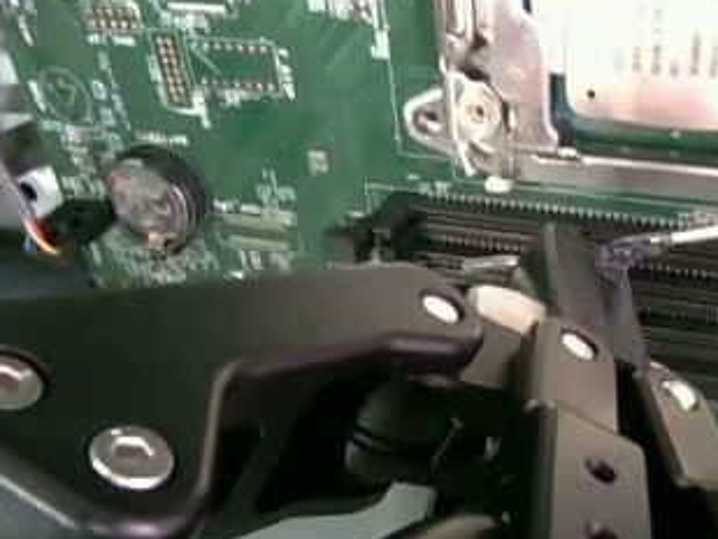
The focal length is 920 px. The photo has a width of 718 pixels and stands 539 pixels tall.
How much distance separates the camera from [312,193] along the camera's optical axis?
0.198 meters

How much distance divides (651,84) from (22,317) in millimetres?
102

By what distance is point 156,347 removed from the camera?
0.089 m

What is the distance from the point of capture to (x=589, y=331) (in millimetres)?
122

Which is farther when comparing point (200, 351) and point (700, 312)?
point (700, 312)

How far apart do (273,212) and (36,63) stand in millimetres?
59

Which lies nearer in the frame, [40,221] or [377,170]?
[377,170]

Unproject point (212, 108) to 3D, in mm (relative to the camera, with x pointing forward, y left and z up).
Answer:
(197, 29, 33)

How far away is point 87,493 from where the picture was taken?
70mm

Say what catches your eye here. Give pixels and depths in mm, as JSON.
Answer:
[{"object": "big green circuit board", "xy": [273, 45], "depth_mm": 182}, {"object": "round black button battery", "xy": [156, 198], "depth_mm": 209}]

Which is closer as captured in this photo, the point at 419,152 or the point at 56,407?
the point at 56,407

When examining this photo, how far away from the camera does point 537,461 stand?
0.089 meters

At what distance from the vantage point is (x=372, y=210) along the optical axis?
193mm

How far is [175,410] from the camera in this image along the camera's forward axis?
0.268 feet

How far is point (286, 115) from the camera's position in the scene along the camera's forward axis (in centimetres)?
18.9

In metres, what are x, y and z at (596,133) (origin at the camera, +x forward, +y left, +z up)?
(0.154, -0.040, 0.023)

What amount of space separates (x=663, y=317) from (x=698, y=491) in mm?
82

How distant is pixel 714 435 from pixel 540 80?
68 millimetres
